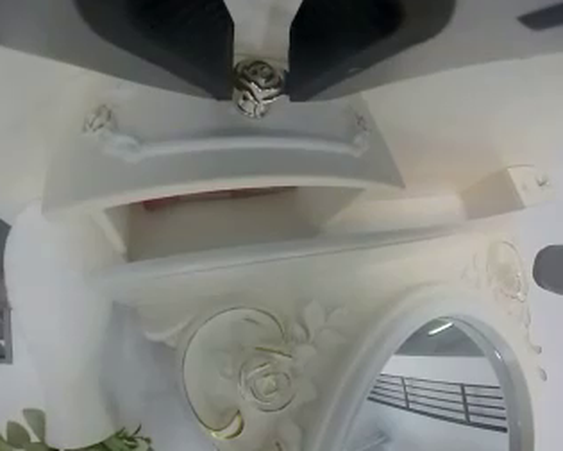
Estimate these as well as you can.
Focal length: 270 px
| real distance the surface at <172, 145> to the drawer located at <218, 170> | 2.2 centimeters. |
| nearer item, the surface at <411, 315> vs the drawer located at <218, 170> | The drawer located at <218, 170>. |
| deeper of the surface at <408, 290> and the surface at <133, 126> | The surface at <408, 290>. |
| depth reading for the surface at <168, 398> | 23.7 centimeters. |
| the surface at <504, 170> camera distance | 39.4 centimeters. |
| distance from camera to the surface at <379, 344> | 29.9 centimeters. |
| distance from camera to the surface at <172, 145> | 10.2 centimeters. |
